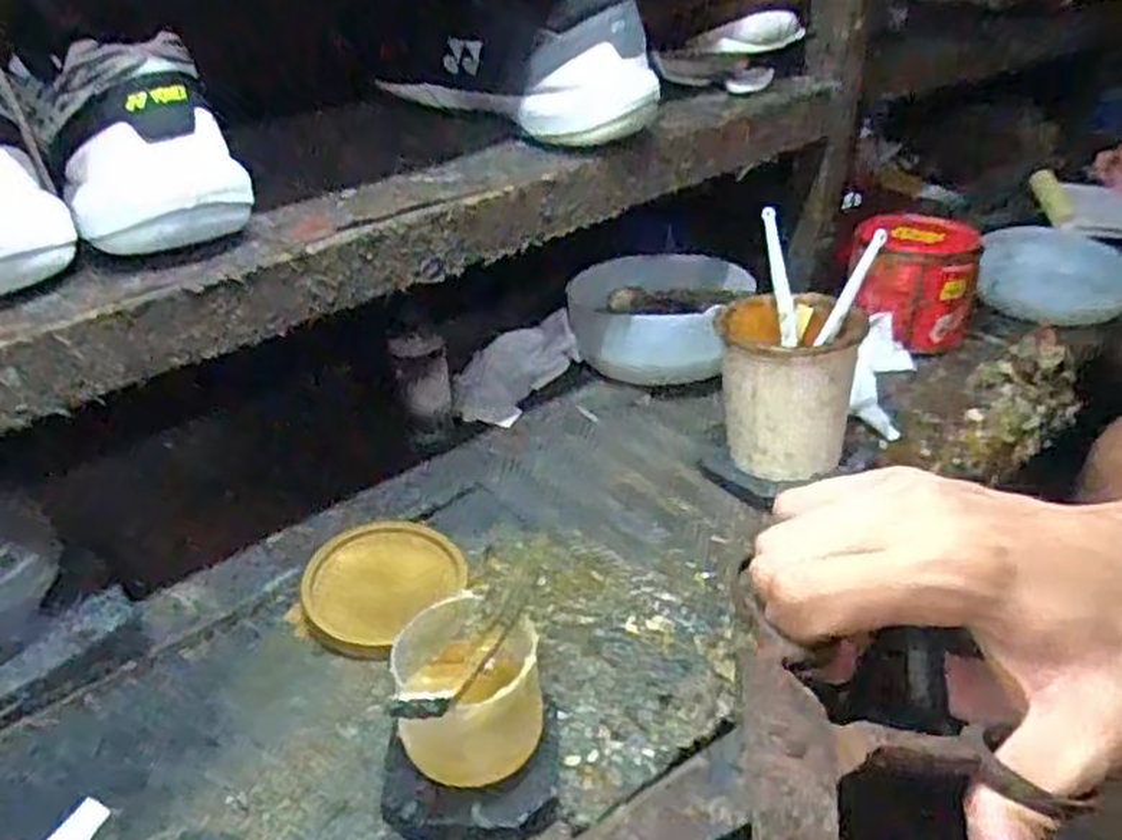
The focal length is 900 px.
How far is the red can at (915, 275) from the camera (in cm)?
78.7
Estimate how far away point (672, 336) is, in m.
0.701
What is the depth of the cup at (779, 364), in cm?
60.8
